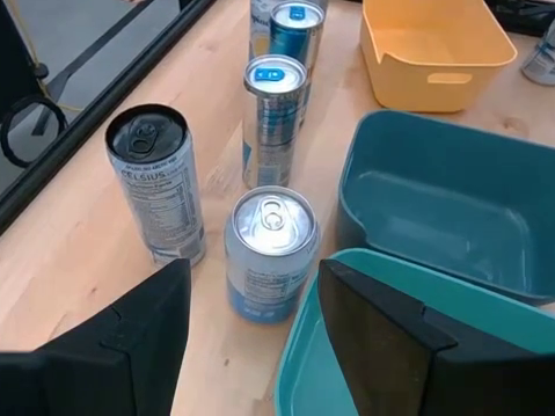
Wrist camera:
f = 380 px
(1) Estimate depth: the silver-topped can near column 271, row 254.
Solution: Approx. 23.6 centimeters
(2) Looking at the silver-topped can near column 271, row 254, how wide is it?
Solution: Approx. 6.1 centimeters
